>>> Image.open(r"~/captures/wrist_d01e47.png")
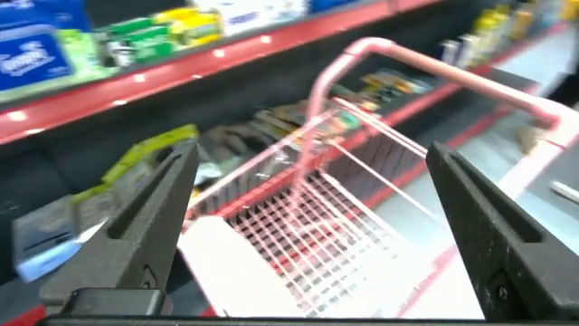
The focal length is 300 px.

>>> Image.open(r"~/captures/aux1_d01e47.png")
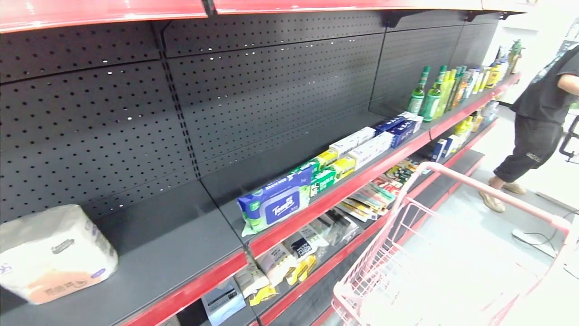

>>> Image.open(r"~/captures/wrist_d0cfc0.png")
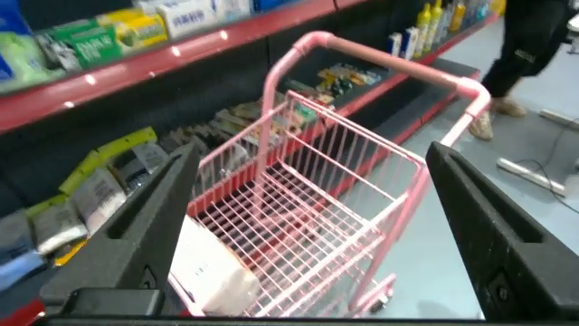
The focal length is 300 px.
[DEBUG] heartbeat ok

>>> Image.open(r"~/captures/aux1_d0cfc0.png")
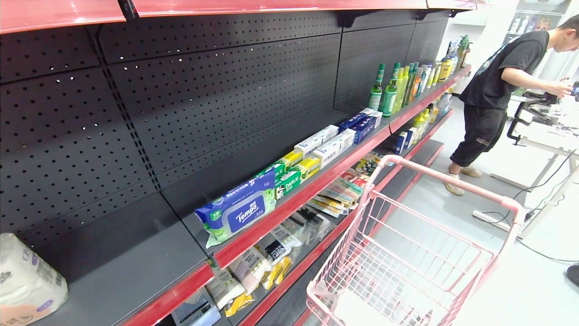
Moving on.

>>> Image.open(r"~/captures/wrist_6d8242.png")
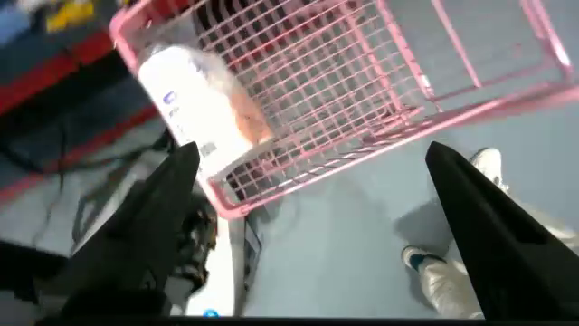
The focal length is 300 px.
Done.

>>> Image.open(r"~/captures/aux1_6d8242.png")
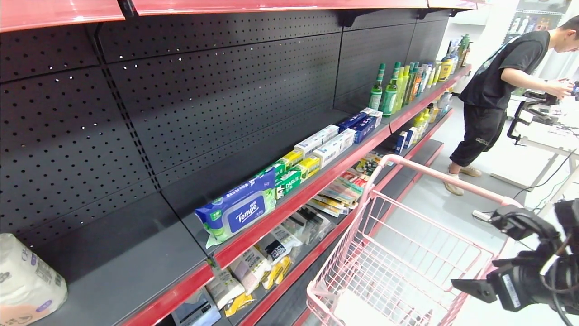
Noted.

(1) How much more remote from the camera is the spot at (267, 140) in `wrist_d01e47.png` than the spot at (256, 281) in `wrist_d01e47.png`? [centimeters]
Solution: ~52.1 cm
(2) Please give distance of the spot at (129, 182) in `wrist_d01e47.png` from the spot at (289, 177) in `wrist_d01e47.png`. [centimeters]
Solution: ~44.6 cm
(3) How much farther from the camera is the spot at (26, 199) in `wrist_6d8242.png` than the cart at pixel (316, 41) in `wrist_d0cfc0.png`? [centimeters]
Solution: 49.2 cm
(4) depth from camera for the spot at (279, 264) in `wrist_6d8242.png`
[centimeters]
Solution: ~115.2 cm
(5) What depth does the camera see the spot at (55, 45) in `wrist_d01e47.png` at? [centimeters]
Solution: ~42.7 cm
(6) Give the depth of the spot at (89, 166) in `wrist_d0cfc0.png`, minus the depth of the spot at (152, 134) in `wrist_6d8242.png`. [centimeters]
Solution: -26.3 cm
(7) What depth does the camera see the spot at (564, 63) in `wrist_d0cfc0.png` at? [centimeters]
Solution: ~241.5 cm
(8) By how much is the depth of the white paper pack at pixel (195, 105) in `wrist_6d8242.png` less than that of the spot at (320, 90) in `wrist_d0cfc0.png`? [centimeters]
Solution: 90.2 cm
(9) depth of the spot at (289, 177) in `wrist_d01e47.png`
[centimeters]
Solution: ~91.6 cm
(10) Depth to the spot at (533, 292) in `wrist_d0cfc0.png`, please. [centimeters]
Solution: ~6.8 cm
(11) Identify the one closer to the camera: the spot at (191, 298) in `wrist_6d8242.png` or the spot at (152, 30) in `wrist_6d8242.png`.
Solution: the spot at (152, 30) in `wrist_6d8242.png`
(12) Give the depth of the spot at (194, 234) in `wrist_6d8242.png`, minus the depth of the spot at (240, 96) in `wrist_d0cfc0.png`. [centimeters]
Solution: -23.7 cm
